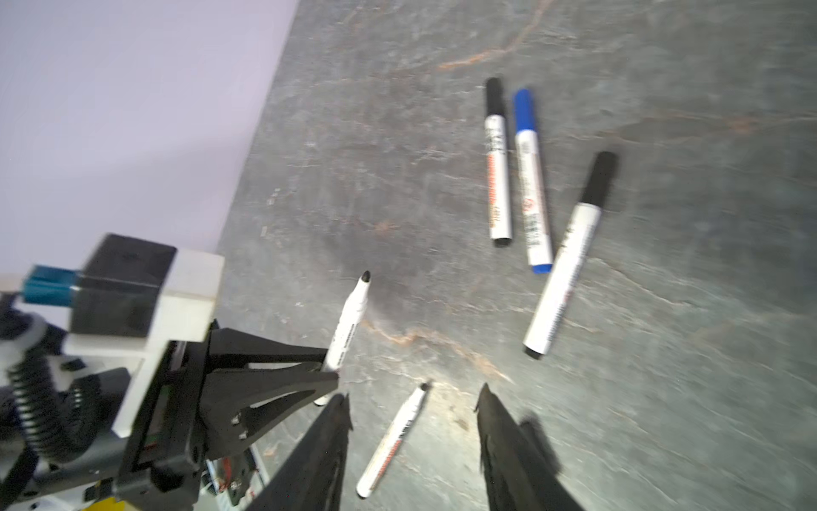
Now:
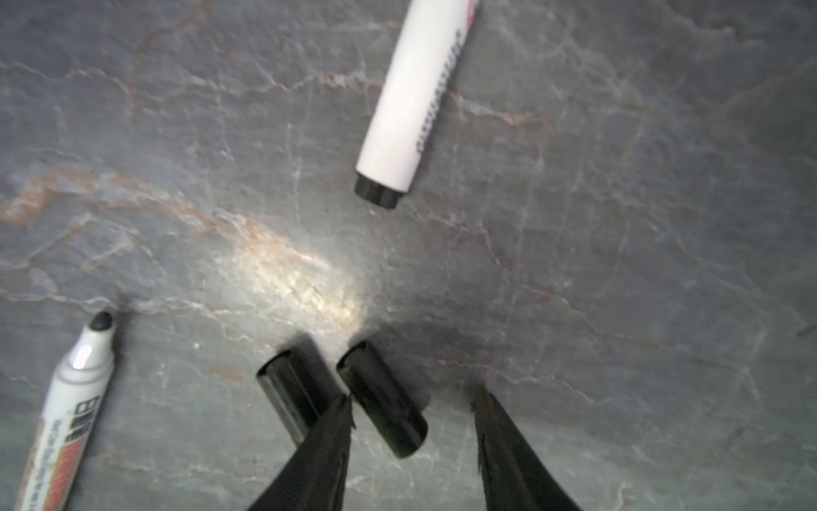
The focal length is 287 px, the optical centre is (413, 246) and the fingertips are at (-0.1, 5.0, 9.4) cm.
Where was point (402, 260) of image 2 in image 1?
[545, 384]
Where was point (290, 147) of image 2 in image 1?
[499, 330]
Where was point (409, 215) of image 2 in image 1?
[547, 364]
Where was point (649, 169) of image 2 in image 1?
[666, 359]
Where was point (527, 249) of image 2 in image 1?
[608, 389]
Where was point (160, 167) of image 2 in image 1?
[453, 332]
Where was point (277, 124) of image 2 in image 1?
[495, 322]
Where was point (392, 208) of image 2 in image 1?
[539, 360]
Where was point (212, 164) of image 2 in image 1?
[471, 333]
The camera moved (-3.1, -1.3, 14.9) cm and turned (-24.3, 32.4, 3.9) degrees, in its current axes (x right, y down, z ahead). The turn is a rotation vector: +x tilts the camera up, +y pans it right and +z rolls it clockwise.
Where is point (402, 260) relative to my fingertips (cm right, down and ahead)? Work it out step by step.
Same point in image 1: (545, 384)
Lens distortion: small
Without the rotation = (545, 384) rotated by (24.3, -32.4, -3.9) degrees = (372, 243)
Parallax in x = 372 - 402 = -30 px
Pixels from centre = 372 - 413 = -41 px
Depth = (focal length · move right - pixels from centre · move ahead) / parallax = (287 · (-3.1) - (-41) · 14.9) / (-30) = (-889.7 - (-610.9)) / (-30) = -278.8 / (-30) = 9.3 cm
Right of the camera = (x - centre x) · depth / focal length = (402 - 413) · 9.3 / 287 = -0.4 cm
Down from the camera = (y - centre y) · depth / focal length = (260 - 246) · 9.3 / 287 = 0.5 cm
From the fingertips = (right, down, depth) - fingertips = (-0.4, 0.5, 9.3) - (-0.1, 5.0, 9.4) = (-0.3, -4.5, -0.1) cm
Between the fingers? no
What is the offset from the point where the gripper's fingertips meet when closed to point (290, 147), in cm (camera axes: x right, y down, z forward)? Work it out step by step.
Same point in image 1: (499, 330)
Lens distortion: small, but non-square pixels can throw off triangulation
Estimated depth ≈ 8.2 cm
Right of the camera ≈ -3.5 cm
Down from the camera ≈ -2.6 cm
From the fingertips = (right, down, depth) - fingertips = (-3.5, -2.6, 8.2) - (-0.1, 5.0, 9.4) = (-3.4, -7.6, -1.2) cm
Between the fingers? no
